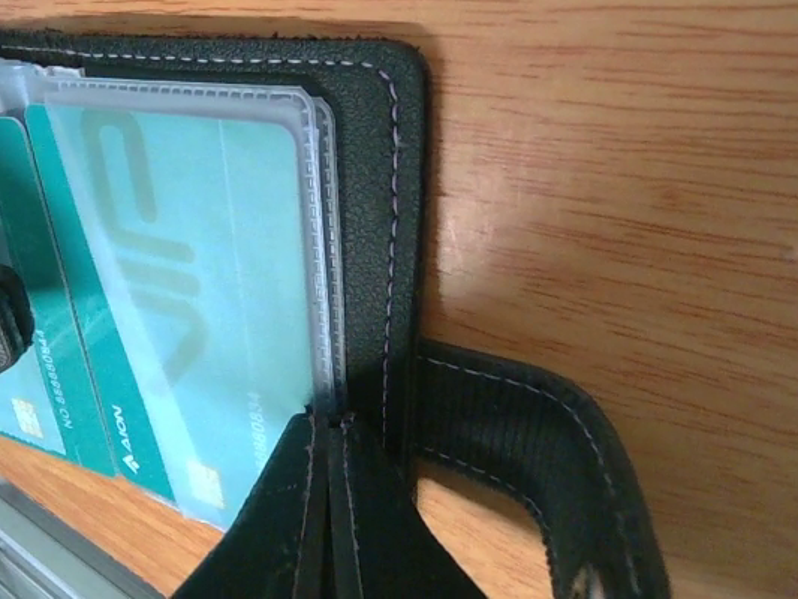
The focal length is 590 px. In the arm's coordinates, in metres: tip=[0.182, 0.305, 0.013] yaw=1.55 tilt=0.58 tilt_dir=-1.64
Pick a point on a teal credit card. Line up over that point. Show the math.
Teal credit card: pixel (184, 265)
Going straight down, the gripper lands at: (348, 422)
Offset right in the picture ≈ -0.026 m
Offset up in the picture ≈ 0.027 m
Picture right, in the arm's axes = (cos(yaw), sin(yaw)) = (cos(1.55), sin(1.55)) = (0.021, 1.000)
Picture up, in the arm's axes = (-sin(yaw), cos(yaw)) = (-1.000, 0.021)
Move = offset right × picture right + offset up × picture up = -0.026 × (0.021, 1.000) + 0.027 × (-1.000, 0.021) = (-0.028, -0.025) m
Goal = tip + move = (0.182, 0.305) + (-0.028, -0.025) = (0.154, 0.280) m
Distance to move = √((-0.028)² + (-0.025)²) = 0.038 m
Lined up already (within 0.02 m)? 0.038 ≥ 0.02, so no
